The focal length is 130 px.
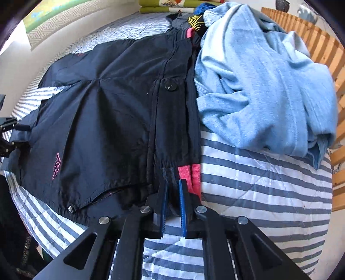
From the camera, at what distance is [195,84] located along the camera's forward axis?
0.601 feet

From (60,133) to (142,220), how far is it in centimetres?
21.6

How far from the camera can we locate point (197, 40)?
0.704 ft

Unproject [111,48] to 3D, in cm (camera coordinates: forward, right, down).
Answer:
(27.9, -18.1, -29.1)

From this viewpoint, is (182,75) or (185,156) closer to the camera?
(185,156)

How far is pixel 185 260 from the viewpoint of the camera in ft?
0.33

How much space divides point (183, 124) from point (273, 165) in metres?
0.14

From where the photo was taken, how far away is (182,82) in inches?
7.39

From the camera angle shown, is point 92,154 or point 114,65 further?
point 114,65

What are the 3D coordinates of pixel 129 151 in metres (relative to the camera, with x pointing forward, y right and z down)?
(0.148, -0.049, 0.005)

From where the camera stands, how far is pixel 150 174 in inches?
5.26

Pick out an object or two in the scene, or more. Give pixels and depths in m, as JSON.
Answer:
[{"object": "striped bedspread", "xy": [258, 193], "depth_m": 0.130}, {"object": "grey-and-white striped bedcover", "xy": [258, 183], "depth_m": 0.135}]

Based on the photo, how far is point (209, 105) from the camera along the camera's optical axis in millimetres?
163

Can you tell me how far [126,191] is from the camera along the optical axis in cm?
12.8

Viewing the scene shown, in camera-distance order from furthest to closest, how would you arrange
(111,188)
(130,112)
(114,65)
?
1. (114,65)
2. (130,112)
3. (111,188)

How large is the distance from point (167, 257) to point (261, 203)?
0.413 feet

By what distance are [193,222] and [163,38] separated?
0.40 m

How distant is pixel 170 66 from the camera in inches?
8.31
